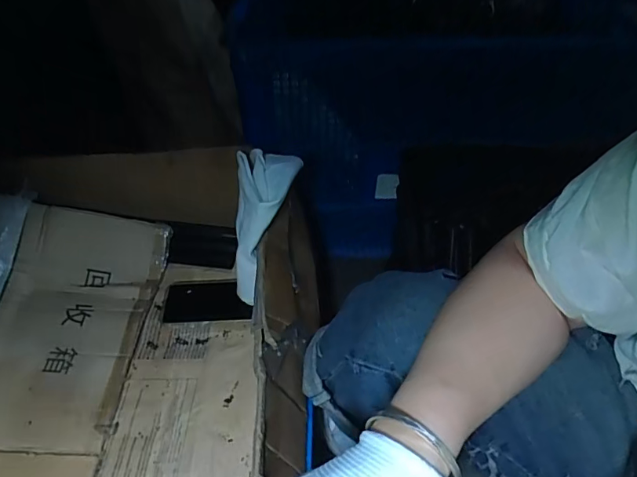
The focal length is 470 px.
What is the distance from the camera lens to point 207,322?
67.8cm

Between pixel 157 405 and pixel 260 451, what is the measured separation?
0.224 meters

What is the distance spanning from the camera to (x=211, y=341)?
0.667 meters

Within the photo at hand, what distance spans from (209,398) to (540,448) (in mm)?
388

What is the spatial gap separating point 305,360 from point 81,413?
11.12 inches

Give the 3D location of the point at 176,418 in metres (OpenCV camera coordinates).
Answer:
(-0.176, 0.224, 0.590)

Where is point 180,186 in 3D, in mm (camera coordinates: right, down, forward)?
(-214, -81, 733)

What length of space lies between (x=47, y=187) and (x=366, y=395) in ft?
1.924

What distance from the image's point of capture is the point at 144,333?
0.684 metres

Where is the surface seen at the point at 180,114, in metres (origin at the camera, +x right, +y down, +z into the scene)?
(-0.276, -0.247, 0.948)

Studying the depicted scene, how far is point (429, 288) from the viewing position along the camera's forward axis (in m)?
0.424

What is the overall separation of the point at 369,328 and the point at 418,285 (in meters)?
0.059

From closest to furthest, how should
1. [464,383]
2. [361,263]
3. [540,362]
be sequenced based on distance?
[464,383]
[540,362]
[361,263]

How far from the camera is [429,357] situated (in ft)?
1.067

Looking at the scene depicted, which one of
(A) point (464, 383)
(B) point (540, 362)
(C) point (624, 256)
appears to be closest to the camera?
(C) point (624, 256)

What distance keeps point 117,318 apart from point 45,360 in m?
0.100

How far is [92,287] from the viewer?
70.2 centimetres

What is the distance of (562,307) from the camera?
34.7cm

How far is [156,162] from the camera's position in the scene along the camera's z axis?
0.688 meters

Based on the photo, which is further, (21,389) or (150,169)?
(150,169)

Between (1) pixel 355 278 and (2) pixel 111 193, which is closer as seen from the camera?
(2) pixel 111 193

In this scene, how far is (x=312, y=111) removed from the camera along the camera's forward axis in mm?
822

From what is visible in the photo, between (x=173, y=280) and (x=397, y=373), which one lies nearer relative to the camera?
(x=397, y=373)
